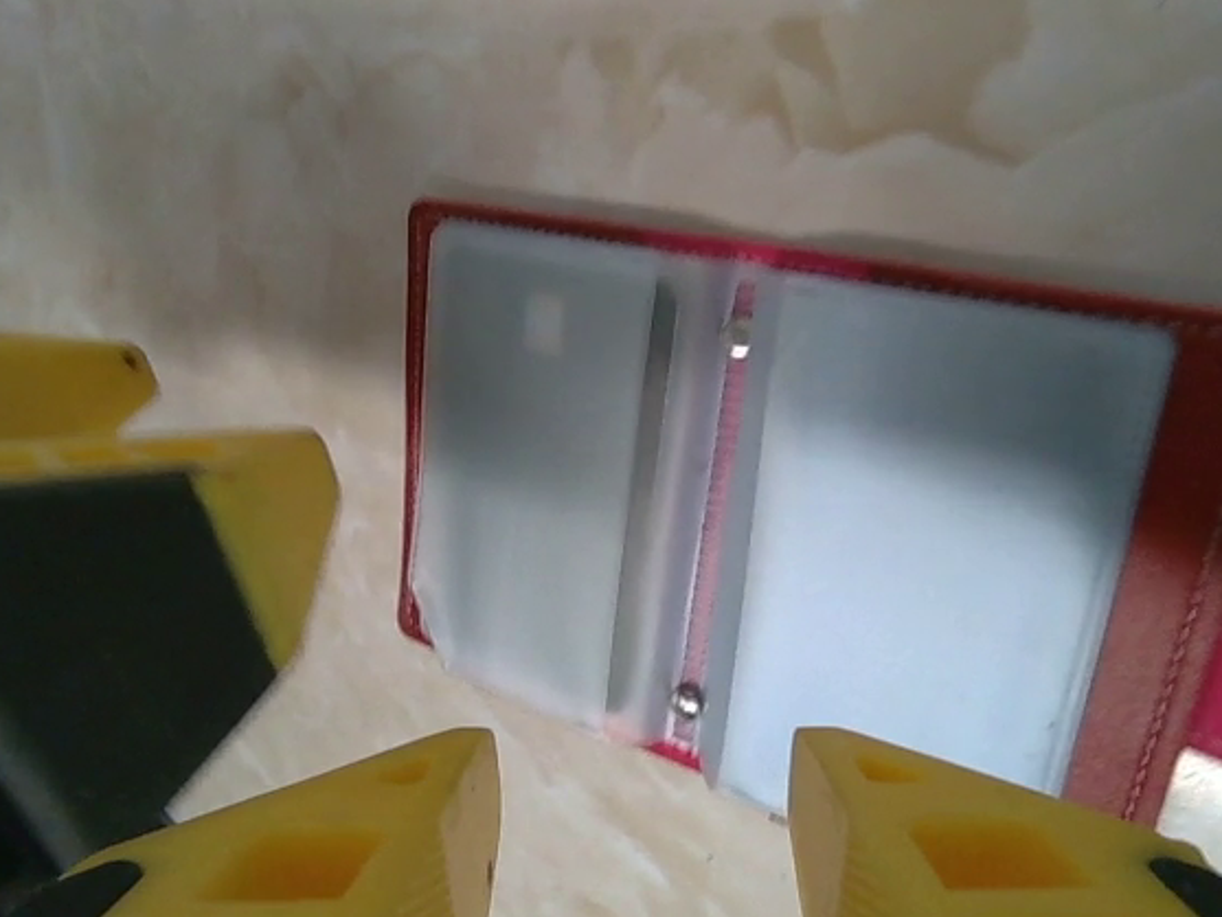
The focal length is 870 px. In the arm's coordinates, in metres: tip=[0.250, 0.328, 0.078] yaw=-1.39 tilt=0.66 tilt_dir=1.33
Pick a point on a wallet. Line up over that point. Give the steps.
Wallet: at (742, 490)
Spot straight below the gripper: (855, 597)
Error right in the picture ≈ -0.024 m
Error up in the picture ≈ 0.014 m
Picture right, in the arm's axes = (cos(yaw), sin(yaw)) = (cos(-1.39), sin(-1.39)) = (0.180, -0.984)
Picture up, in the arm's axes = (-sin(yaw), cos(yaw)) = (0.984, 0.180)
Move = error right × picture right + error up × picture up = -0.024 × (0.180, -0.984) + 0.014 × (0.984, 0.180) = (0.009, 0.026) m
Goal = tip + move = (0.250, 0.328) + (0.009, 0.026) = (0.259, 0.354) m
Distance to move = √(0.009² + 0.026²) = 0.028 m
Lined up to begin with (within 0.02 m)? 0.028 ≥ 0.02, so no
